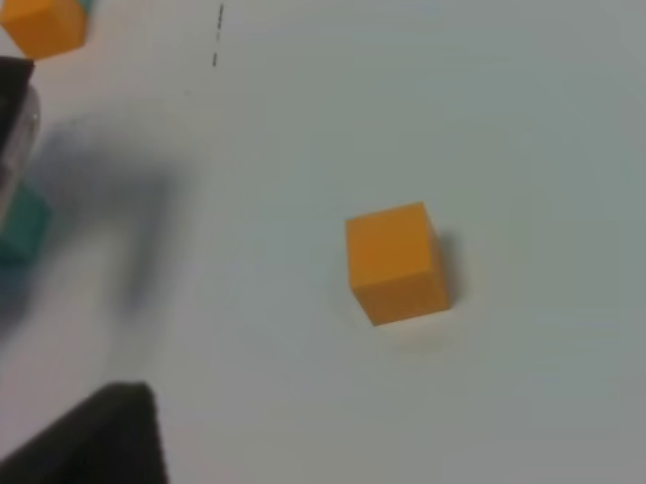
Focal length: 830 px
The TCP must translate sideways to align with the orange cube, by 0.9 inches left.
